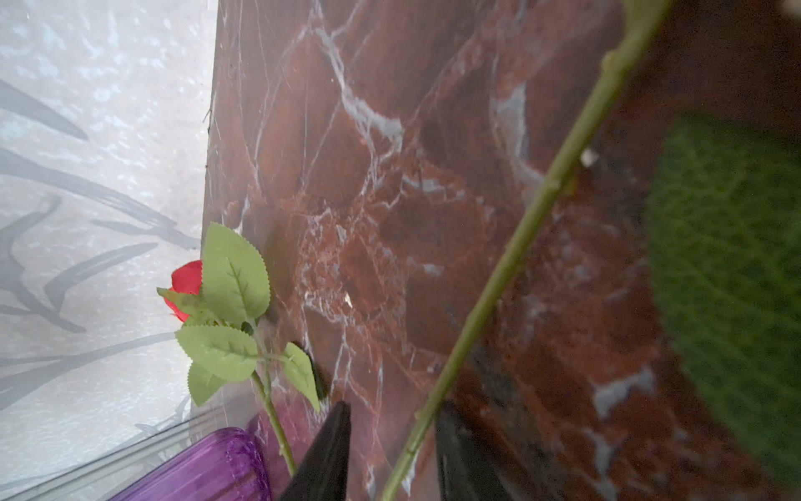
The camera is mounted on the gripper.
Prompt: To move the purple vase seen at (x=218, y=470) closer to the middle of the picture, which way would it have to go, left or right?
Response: right

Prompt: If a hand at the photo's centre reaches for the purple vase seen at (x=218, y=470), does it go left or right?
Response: left

